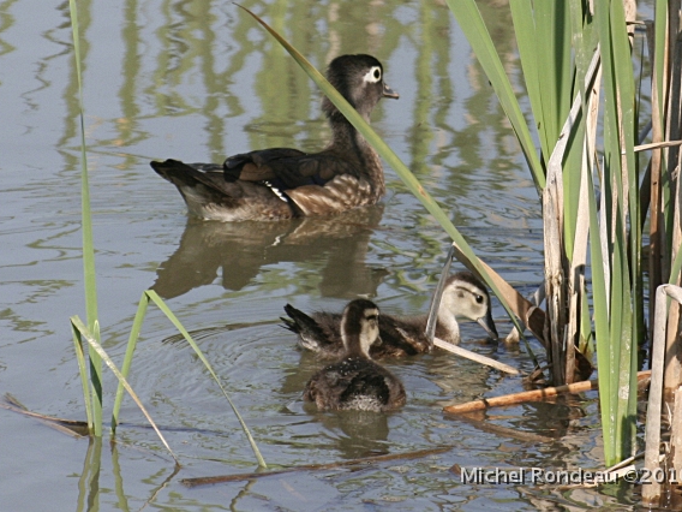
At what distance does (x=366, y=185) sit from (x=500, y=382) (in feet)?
22.0

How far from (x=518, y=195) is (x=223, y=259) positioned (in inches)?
101

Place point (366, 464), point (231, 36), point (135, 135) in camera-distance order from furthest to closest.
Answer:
point (231, 36), point (135, 135), point (366, 464)

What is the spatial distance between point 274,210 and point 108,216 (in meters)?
1.52

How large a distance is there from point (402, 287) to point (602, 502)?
17.9 feet

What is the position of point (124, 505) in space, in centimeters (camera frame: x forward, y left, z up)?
(806, 71, -82)

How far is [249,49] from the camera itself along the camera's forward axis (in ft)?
73.7

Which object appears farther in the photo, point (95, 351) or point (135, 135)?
point (135, 135)

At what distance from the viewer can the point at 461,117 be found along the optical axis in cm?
1969

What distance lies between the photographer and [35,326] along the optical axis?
11.7 m

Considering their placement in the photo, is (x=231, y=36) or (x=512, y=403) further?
(x=231, y=36)

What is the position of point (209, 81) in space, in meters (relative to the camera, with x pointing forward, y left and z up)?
(21.03, 1.12, 1.49)

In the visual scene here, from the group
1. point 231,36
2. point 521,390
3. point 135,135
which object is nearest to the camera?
point 521,390

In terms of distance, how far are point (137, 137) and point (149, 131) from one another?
0.27 meters

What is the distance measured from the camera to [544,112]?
9065mm

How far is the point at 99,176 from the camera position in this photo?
1699 cm

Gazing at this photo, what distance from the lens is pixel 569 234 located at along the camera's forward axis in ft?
31.2

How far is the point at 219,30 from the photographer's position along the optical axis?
23496 millimetres

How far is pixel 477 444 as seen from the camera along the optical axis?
30.3ft

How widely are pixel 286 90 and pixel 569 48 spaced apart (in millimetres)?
12252

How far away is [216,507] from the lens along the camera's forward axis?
7.98m

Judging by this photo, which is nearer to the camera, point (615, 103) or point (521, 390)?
point (615, 103)

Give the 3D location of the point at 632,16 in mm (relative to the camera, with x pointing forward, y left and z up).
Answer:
(9418, -1114, 916)
